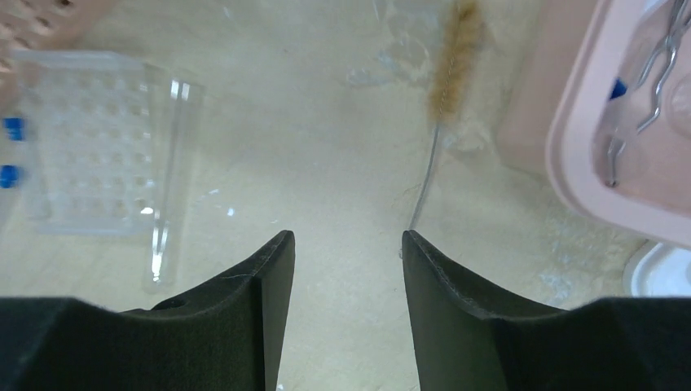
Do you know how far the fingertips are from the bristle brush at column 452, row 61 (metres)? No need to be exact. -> Approximately 0.19 m
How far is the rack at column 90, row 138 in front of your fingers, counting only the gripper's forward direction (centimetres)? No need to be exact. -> Approximately 14 cm
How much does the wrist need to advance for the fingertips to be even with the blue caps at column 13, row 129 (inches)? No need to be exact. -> Approximately 5 in
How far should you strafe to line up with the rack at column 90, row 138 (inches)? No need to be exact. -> 8 in left
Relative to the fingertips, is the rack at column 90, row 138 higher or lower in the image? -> Higher
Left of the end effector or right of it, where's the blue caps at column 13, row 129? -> Left
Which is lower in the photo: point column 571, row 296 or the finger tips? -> Point column 571, row 296
